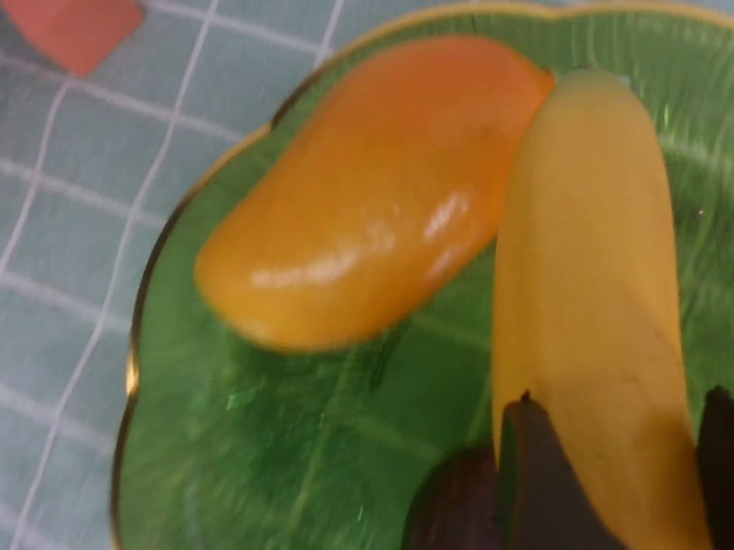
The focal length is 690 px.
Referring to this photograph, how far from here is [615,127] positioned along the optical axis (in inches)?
5.06

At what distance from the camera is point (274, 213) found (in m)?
0.199

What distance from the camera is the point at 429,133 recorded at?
188mm

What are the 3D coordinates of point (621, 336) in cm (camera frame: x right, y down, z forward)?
(3.9, 1.0, 10.8)

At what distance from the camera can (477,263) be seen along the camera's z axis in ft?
0.790

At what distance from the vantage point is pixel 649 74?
0.686 feet

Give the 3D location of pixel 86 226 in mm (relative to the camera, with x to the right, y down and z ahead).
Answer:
(-111, -19, 275)

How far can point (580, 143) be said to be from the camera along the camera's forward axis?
12.5 centimetres

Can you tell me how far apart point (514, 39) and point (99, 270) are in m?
0.175

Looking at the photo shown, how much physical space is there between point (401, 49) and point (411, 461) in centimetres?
13.4

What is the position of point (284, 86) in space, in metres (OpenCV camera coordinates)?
(-0.032, -0.072, 0.268)

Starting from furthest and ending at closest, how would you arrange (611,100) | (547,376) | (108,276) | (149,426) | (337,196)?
(108,276) → (149,426) → (337,196) → (611,100) → (547,376)

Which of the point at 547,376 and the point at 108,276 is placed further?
the point at 108,276

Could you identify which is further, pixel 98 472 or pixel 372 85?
pixel 98 472

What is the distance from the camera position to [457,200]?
0.606 feet

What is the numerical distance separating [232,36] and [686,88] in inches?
6.58

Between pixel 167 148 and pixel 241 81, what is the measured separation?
0.040m

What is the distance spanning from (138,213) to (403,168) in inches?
5.19

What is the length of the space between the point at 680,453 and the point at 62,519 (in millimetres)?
231

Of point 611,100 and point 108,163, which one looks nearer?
point 611,100

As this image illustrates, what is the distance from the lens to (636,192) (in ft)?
0.399

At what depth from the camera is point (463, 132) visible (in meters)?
0.187

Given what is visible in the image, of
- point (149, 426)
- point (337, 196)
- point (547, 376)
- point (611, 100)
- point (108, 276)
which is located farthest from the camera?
point (108, 276)
